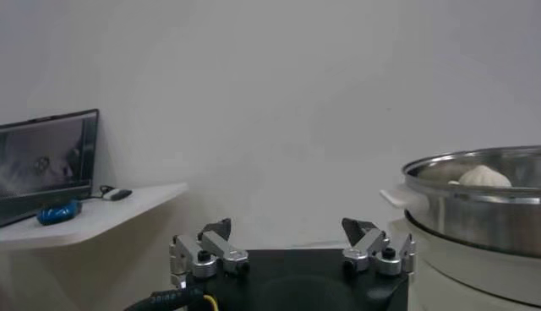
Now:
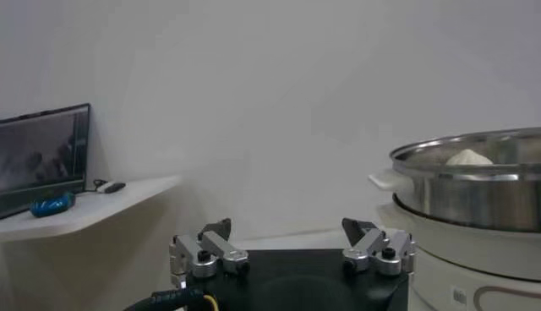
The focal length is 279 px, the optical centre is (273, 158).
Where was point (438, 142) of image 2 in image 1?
[452, 156]
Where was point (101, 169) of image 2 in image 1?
[107, 175]
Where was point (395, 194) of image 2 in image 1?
[407, 211]
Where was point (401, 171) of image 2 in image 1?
[414, 188]
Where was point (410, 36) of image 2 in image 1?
[421, 48]
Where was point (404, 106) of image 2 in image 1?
[414, 119]
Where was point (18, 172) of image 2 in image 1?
[25, 176]
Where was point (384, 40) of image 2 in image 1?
[395, 52]
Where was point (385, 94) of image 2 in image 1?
[395, 106]
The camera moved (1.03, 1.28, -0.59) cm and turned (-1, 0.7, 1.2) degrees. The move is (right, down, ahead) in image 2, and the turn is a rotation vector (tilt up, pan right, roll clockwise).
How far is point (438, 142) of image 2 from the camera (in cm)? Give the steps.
Same point in image 1: (452, 156)
Lens distortion: small
Corrected for the turn = (452, 156) rotated by (1, -0.7, -1.2) degrees = (447, 147)
Parallax in x = 447 - 438 = 9 px, too small to triangulate
Depth ≈ 52.4 cm
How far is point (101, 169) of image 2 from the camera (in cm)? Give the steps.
Same point in image 1: (107, 175)
Lens distortion: small
Corrected for the turn = (107, 175) rotated by (1, -0.7, -1.2) degrees = (103, 174)
Parallax in y = 174 - 169 = 5 px, too small to triangulate
Depth ≈ 80.3 cm
